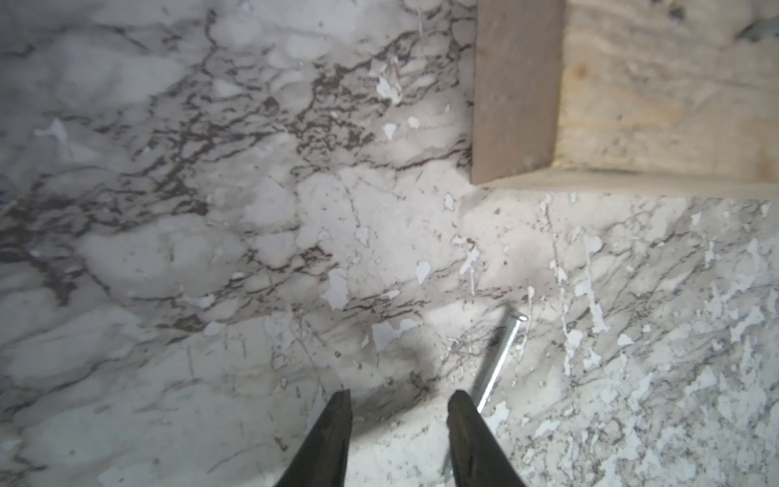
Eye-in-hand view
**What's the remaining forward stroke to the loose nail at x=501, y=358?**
Still 1.7 cm.

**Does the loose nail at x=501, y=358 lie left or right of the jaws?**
The answer is right.

